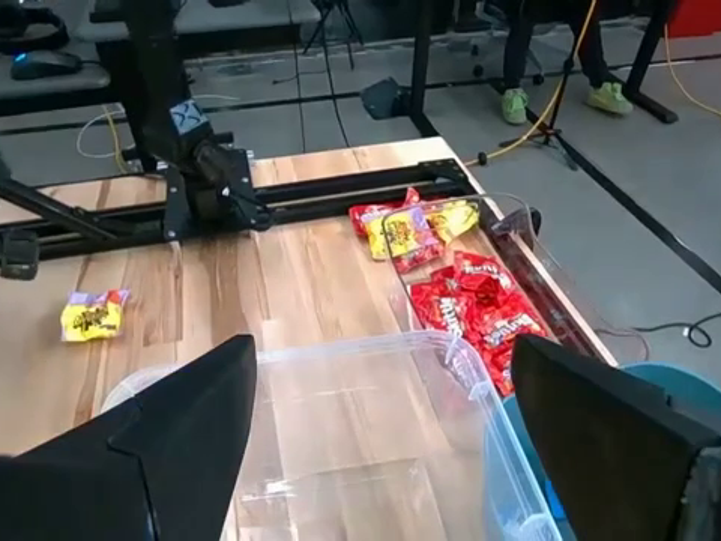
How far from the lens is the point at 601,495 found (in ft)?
0.253

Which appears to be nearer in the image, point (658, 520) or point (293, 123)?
point (658, 520)

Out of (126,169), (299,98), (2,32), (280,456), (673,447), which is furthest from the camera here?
(299,98)

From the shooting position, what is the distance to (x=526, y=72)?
9.687ft

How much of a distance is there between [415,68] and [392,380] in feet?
7.957

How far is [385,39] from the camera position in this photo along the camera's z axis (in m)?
3.439

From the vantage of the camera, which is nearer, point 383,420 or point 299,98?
point 383,420

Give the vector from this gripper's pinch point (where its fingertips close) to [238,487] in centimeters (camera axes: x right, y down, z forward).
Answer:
(-11.4, 17.1, 30.9)

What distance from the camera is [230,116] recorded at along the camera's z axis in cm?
272.9

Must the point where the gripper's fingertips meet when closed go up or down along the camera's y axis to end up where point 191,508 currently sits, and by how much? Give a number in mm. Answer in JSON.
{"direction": "down", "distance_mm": 17}

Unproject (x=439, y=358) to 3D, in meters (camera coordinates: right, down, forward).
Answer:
(0.059, 0.066, 0.370)

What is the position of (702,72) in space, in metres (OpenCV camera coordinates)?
(2.230, -1.292, 3.220)

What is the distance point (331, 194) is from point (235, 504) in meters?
0.455

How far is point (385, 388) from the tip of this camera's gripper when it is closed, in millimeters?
399

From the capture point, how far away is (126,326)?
54.6 centimetres

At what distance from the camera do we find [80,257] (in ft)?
2.073

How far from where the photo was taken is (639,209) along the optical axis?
2158 millimetres

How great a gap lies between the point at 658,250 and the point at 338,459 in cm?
196.2

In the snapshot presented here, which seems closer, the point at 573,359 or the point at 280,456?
the point at 573,359

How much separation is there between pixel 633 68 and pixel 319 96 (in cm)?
186.8

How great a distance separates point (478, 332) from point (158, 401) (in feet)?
1.590

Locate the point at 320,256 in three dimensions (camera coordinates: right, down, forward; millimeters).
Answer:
(-53, -19, 641)

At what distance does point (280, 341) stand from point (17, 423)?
10.49 inches

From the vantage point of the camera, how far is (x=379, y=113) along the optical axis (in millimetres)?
2761

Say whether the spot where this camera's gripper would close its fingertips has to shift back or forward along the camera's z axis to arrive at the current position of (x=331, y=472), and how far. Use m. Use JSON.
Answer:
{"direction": "forward", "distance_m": 0.321}

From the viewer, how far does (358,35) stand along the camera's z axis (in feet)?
11.110

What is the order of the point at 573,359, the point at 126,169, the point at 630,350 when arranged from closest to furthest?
the point at 573,359
the point at 630,350
the point at 126,169
